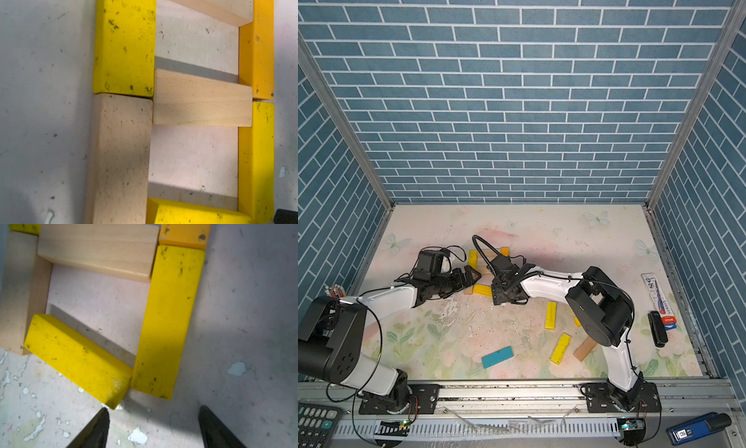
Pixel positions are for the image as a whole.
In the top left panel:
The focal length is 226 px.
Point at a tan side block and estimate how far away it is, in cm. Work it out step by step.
Location: (113, 192)
Edge pixels: (85, 190), (147, 196)
Span in the image = sqrt((147 - 85)**2 + (196 - 190)**2) = 62 px
Real span ~ 3.1 cm
Distance = focal length * real span / span in the image = 226 * 3.1 / 62 = 11.3 cm
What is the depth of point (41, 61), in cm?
10.5
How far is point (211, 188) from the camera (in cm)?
16.7
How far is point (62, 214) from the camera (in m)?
0.108
